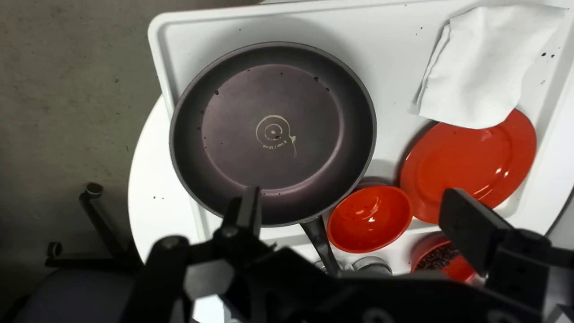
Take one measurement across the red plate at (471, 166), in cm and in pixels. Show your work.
Actual span: about 26.9 cm
Edges: (399, 185), (536, 145)
Apparent span = sqrt((536 - 399)^2 + (185 - 145)^2) = 143 px
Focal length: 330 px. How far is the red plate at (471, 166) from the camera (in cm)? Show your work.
Depth = focal length * actual span / apparent span = 330 * 26.9 / 143 = 62.1 cm
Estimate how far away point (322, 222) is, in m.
0.610
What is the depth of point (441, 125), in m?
0.571
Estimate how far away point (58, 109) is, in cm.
121.7
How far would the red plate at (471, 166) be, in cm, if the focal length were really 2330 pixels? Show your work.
Depth = focal length * actual span / apparent span = 2330 * 26.9 / 143 = 438.3 cm
